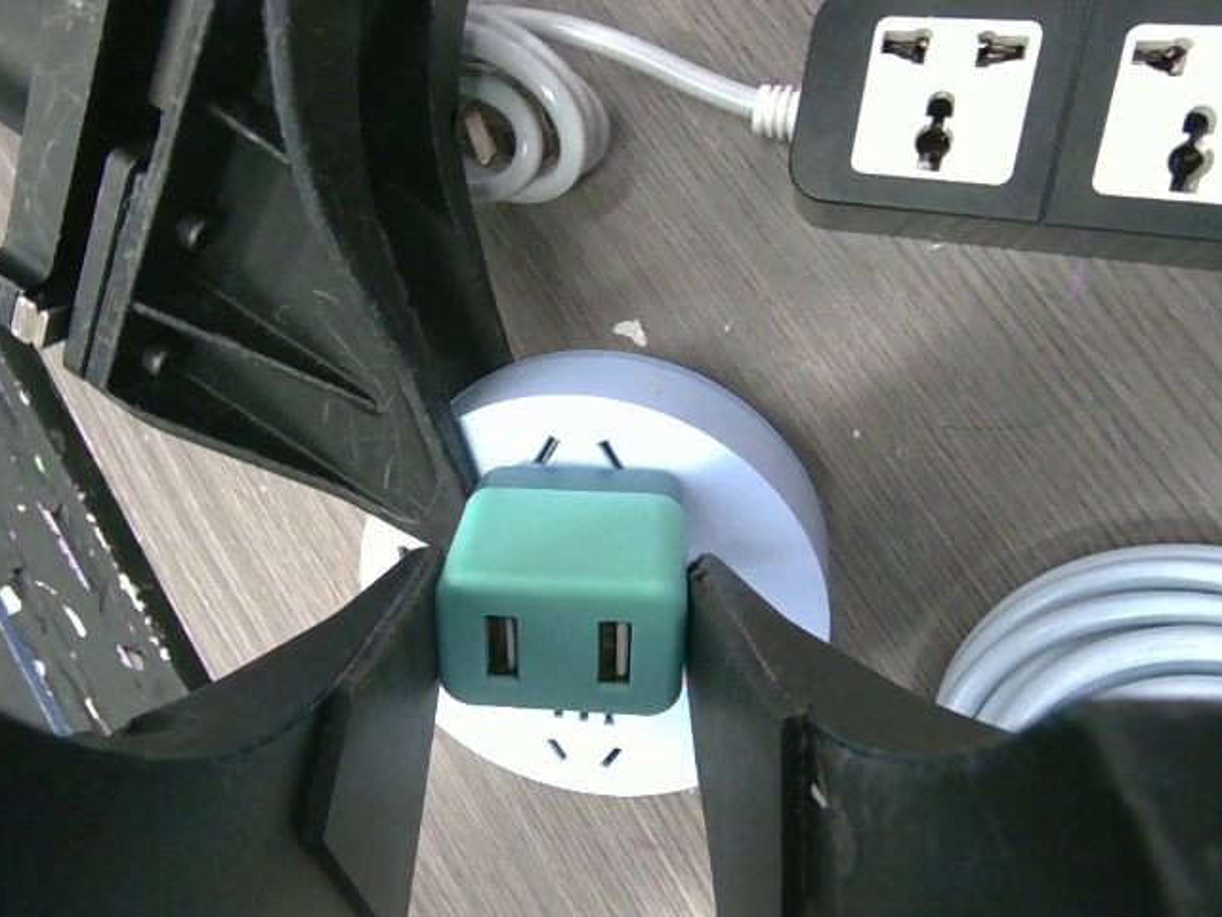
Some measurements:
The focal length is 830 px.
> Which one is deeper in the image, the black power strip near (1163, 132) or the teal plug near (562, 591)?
black power strip
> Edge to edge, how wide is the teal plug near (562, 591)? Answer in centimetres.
3.8
